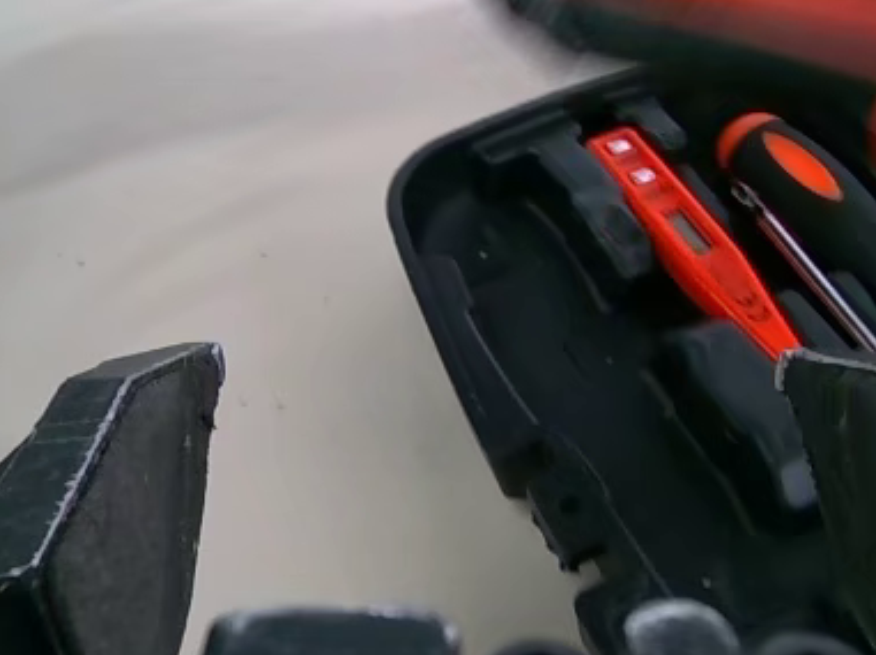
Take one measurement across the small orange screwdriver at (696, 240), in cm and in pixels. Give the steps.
True size ≈ 1.9 cm
Edge pixels: (662, 266), (717, 224)
Apparent size = √((717 − 662)² + (266 − 224)²) = 69 px
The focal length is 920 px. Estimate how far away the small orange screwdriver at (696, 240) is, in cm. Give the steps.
Distance = focal length × true size / apparent size = 920 × 1.9 / 69 = 25.3 cm
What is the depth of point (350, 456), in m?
0.24
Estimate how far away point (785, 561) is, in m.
0.20
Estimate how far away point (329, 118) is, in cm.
32.2
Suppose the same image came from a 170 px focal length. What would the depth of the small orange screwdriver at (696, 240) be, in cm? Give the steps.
Distance = focal length × true size / apparent size = 170 × 1.9 / 69 = 4.7 cm
